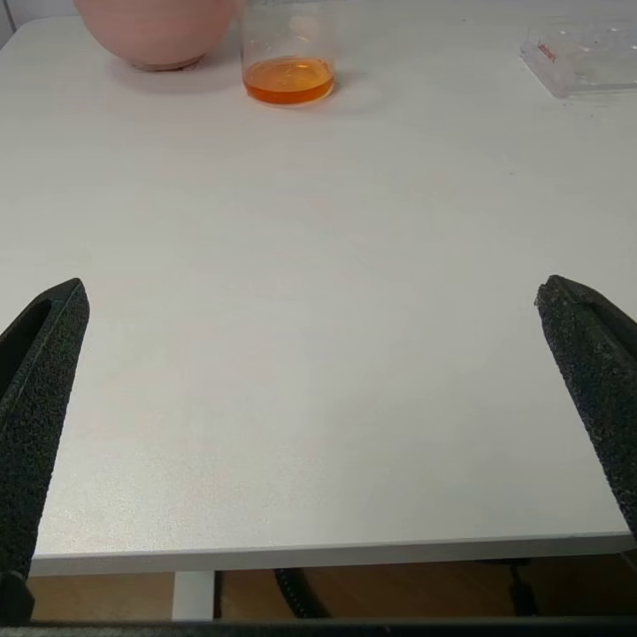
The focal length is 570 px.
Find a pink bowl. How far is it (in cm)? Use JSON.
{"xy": [159, 34], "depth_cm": 45.7}
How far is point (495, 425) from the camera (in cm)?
23.9
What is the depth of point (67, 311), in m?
0.110
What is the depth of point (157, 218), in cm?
35.4
